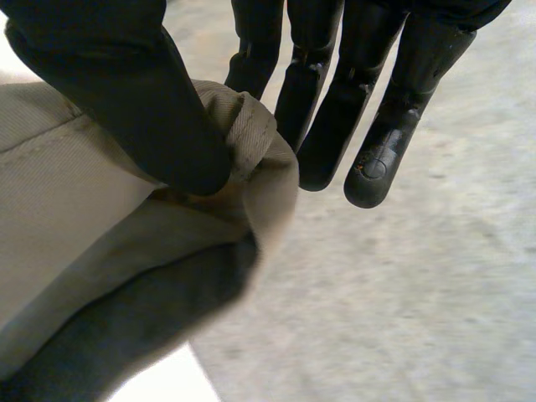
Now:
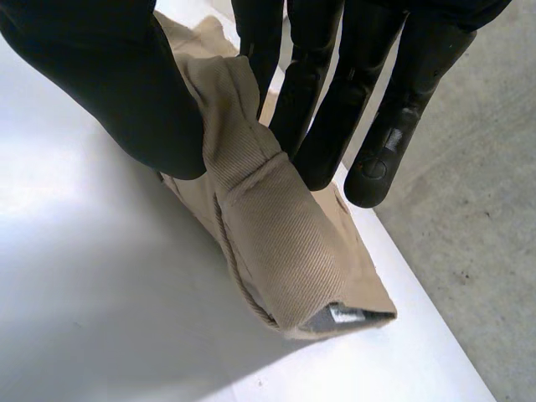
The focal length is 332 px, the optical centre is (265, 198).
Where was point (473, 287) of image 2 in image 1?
[241, 360]
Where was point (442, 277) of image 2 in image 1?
[216, 353]
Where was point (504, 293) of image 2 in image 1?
[264, 363]
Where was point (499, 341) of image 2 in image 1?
out of view
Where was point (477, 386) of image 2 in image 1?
out of view
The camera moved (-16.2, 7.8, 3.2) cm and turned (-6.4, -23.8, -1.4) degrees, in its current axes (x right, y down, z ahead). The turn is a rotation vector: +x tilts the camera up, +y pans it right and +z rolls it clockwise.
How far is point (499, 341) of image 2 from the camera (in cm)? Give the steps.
Same point in image 1: out of view, so can't triangulate
Depth by eye ≈ 54.8 cm
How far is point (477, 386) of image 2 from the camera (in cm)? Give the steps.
Same point in image 1: out of view, so can't triangulate
Depth by eye ≈ 53.1 cm
